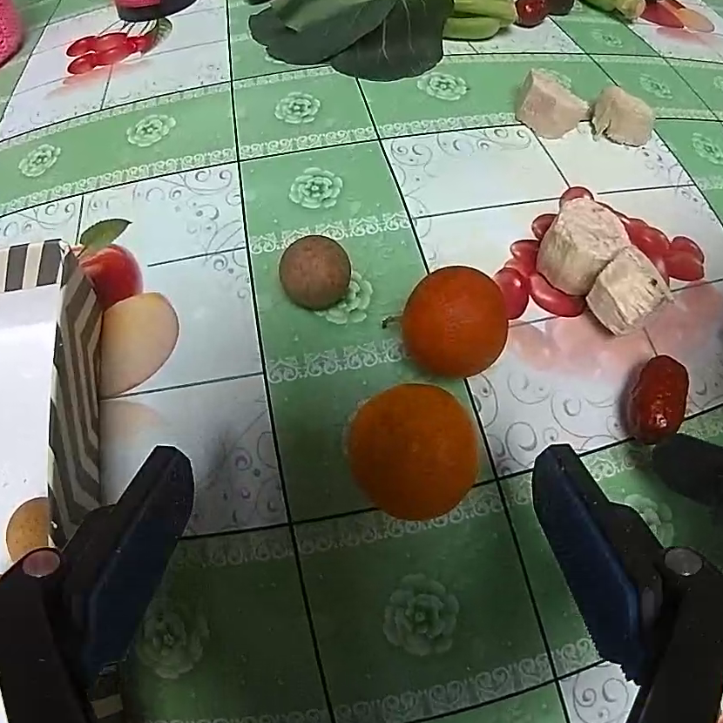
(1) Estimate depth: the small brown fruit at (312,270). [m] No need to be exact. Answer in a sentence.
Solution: The range from the camera to the small brown fruit at (312,270) is 0.16 m.
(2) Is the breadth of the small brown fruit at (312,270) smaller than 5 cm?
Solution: Yep
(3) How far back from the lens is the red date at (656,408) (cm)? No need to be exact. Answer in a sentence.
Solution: The estimated depth of the red date at (656,408) from the camera is 14 cm.
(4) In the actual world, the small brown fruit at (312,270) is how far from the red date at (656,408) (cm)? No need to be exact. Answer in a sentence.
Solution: The vector from the small brown fruit at (312,270) to the red date at (656,408) has a length of 11 cm.
